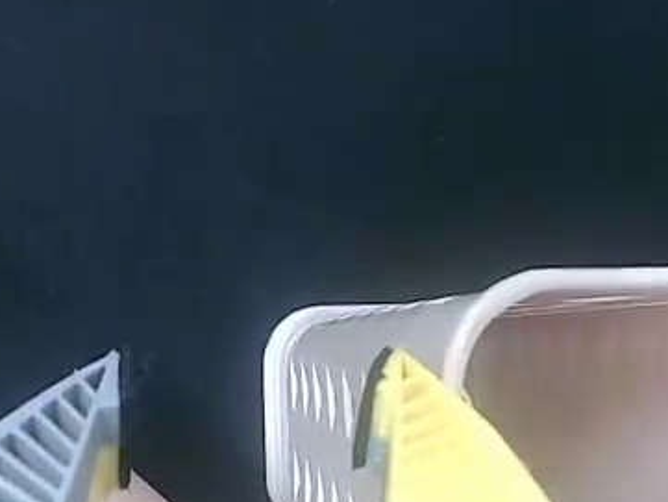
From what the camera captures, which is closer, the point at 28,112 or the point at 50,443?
the point at 50,443

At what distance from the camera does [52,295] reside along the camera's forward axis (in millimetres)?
262

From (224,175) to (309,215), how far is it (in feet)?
0.103

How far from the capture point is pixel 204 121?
27.8cm

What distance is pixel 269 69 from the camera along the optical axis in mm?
284

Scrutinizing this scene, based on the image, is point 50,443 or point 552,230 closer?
point 50,443

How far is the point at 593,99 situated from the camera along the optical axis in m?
0.306

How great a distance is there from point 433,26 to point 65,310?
0.516 feet

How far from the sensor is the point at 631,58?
0.310 m

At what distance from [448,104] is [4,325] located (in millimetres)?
165

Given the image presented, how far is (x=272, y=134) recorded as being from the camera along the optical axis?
0.282m

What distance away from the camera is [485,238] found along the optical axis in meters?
0.294

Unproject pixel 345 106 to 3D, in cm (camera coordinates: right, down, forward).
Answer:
(0.4, -4.9, 28.8)

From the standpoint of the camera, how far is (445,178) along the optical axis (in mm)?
293

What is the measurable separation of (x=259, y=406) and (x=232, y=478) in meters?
0.024

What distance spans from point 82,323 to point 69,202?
40 millimetres

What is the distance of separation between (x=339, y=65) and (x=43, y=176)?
10.6 centimetres

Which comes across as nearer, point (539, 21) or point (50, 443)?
point (50, 443)

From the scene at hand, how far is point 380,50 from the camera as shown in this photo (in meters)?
0.292

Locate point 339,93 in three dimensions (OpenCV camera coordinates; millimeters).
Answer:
(2, -53, 288)

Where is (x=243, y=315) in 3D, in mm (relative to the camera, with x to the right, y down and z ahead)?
(-29, 21, 273)
